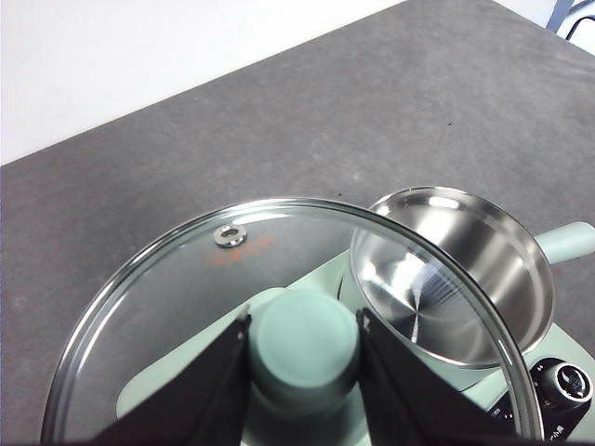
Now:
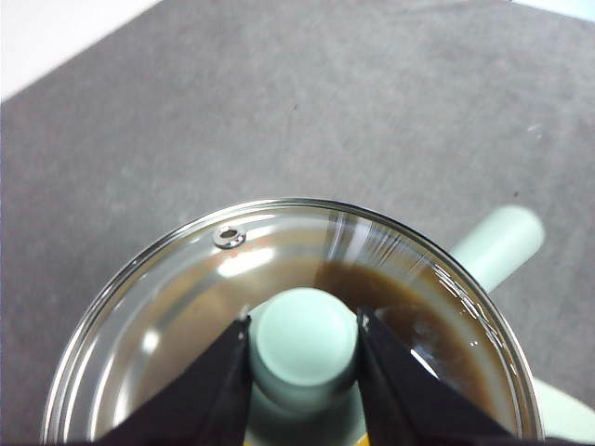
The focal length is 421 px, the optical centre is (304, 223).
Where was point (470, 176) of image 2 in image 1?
[567, 211]
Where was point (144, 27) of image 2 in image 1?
[353, 34]
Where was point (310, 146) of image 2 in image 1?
[453, 154]
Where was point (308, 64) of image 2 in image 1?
[467, 95]
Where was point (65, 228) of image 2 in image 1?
[284, 158]
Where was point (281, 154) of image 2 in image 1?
[431, 154]
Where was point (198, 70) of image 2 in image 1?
[385, 77]
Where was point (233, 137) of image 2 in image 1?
[400, 133]
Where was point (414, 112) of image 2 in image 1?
[539, 154]
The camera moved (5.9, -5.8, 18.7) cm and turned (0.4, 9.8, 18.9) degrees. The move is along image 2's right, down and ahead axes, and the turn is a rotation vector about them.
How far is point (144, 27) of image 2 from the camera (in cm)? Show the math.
Same point in image 1: (353, 34)
Lens distortion: small
With the camera's turn undone = (353, 34) rotated by (-0.4, -9.8, -18.9) degrees = (218, 42)
Disparity in x = 218 - 144 = 74 px
Pixels from centre = 218 - 304 = -86 px
Depth = (focal length * move right - pixels from centre * move ahead) / disparity = (421 * 5.9 - (-86) * 18.7) / 74 = (2483.9 - (-1608.2)) / 74 = 4092.1 / 74 = 55.3 cm
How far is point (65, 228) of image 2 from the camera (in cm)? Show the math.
Same point in image 1: (284, 158)
Lens distortion: small
With the camera's turn undone = (284, 158) rotated by (-0.4, -9.8, -18.9) degrees = (192, 181)
Disparity in x = 192 - 65 = 127 px
Pixels from centre = 192 - 304 = -112 px
Depth = (focal length * move right - pixels from centre * move ahead) / disparity = (421 * 5.9 - (-112) * 18.7) / 127 = (2483.9 - (-2094.4)) / 127 = 4578.3 / 127 = 36.0 cm
